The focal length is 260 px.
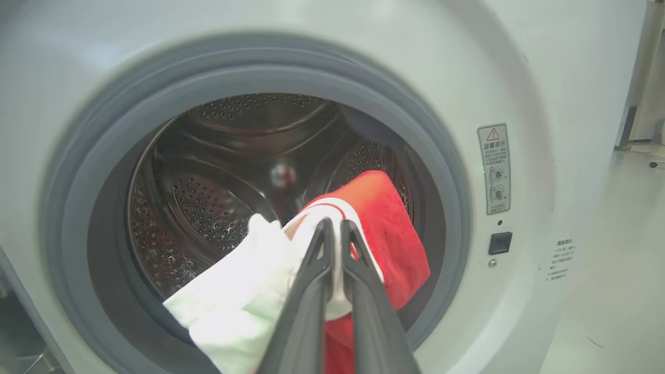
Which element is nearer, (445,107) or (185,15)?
(185,15)

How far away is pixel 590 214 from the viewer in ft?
0.676

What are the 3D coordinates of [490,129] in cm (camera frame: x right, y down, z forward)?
(11.4, -3.8, 18.0)

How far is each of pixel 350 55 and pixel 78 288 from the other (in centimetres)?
22.9

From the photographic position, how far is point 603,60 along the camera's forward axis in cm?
16.3

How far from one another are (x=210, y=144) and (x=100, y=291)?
32.8cm

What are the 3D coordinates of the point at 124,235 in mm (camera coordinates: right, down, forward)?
(-168, 43, 205)

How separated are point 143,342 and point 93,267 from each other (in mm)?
78

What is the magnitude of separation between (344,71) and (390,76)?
3.0cm

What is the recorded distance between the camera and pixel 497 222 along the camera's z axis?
0.682 feet

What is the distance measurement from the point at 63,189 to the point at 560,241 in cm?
35.7

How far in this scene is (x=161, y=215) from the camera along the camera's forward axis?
1.301 ft

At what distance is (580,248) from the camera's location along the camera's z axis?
0.217 m

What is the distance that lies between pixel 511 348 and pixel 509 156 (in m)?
0.192

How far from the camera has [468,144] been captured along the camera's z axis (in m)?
0.181

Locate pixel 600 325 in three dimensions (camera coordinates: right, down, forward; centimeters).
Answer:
(68.7, 36.3, 60.9)

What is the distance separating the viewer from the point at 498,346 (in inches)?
9.31

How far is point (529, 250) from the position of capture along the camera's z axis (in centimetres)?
21.4

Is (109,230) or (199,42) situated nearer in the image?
(199,42)

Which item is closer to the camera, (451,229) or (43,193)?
(43,193)

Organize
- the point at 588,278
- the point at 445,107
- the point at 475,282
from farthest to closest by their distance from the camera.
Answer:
the point at 588,278, the point at 475,282, the point at 445,107

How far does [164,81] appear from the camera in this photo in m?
0.136

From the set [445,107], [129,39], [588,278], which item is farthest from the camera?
[588,278]
